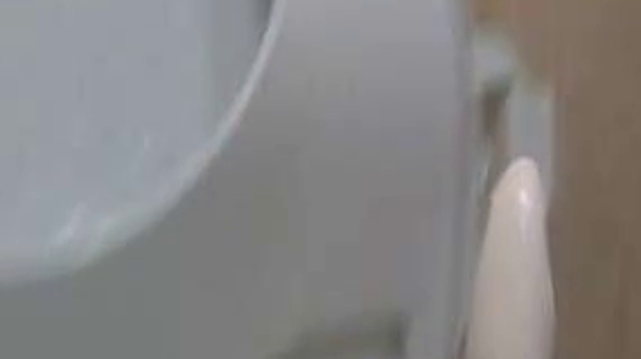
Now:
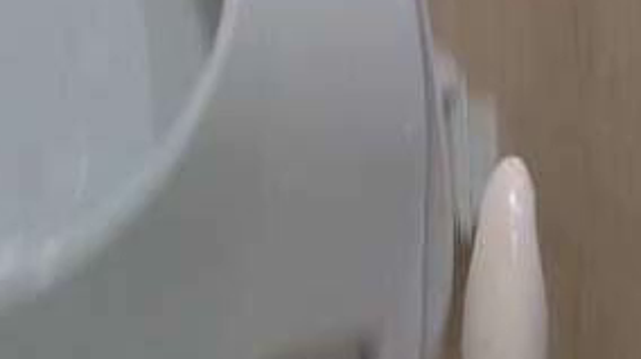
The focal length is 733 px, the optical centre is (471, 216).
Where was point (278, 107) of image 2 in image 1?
[317, 104]
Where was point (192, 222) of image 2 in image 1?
[232, 208]
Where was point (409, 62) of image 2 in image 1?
[447, 63]
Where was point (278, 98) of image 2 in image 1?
[317, 95]
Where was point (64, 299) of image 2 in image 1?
[114, 271]
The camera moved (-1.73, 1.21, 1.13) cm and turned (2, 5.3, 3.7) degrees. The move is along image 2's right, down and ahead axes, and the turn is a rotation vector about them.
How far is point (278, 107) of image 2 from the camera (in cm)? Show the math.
Match in image 1: (317, 104)
Lens distortion: small, but non-square pixels can throw off triangulation
Depth by eye ≈ 26.9 cm
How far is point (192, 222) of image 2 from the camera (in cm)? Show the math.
Match in image 1: (232, 208)
Lens distortion: small
With the camera's turn undone = (232, 208) rotated by (-2, -5.3, -3.7) degrees = (155, 252)
Shift in x = 155 − 192 = -37 px
Pixels from centre = 155 − 471 = -316 px
Depth = (focal length × move right − pixels from centre × move ahead) / shift = (733 × (-1.73) − (-316) × 1.13) / (-37) = (-1268.09 − (-357.08)) / (-37) = -911.01 / (-37) = 24.6 cm
